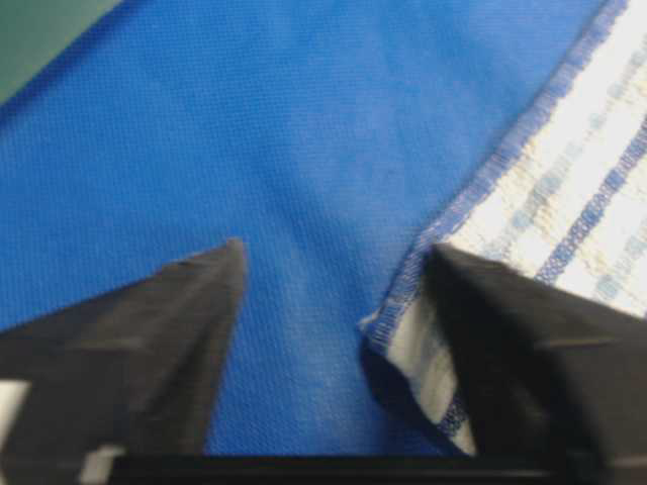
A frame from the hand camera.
camera-to-spot at (29, 171) distance ... 15.4 centimetres.
the spot at (438, 26) distance from lens ... 17.7 centimetres.
depth of the spot at (593, 86) ... 17.7 centimetres.
point-to-point distance the spot at (358, 285)–the spot at (438, 26) ... 7.7 centimetres.
